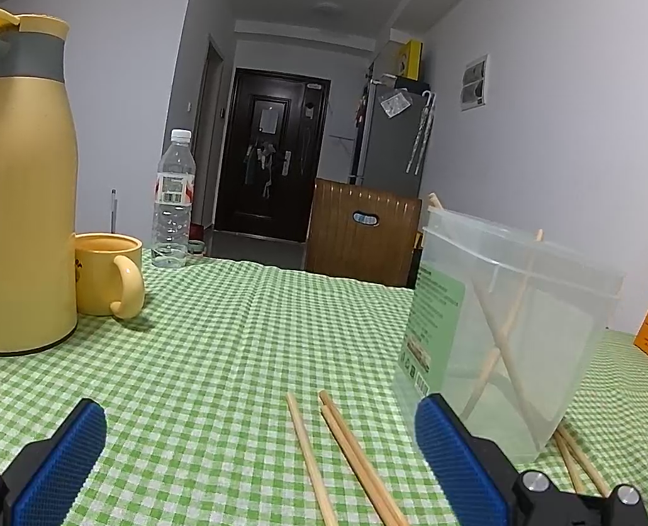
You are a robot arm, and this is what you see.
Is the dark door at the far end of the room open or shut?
Shut

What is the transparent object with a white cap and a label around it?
A plastic bottle

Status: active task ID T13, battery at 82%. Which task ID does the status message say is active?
The active task ID is T13.

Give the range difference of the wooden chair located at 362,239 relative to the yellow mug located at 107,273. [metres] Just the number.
1.00

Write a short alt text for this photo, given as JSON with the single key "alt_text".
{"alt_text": "A gripper's view of a table with a checked cloth, holding wooden sticks, a clear plastic container and drinkware, with a room behind."}

